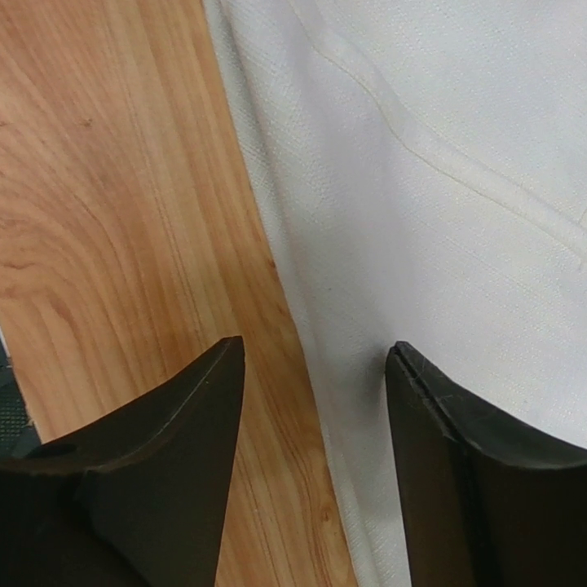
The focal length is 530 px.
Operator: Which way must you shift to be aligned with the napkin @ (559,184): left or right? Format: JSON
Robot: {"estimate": "right"}
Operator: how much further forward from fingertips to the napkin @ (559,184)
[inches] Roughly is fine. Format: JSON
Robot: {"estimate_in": 3}
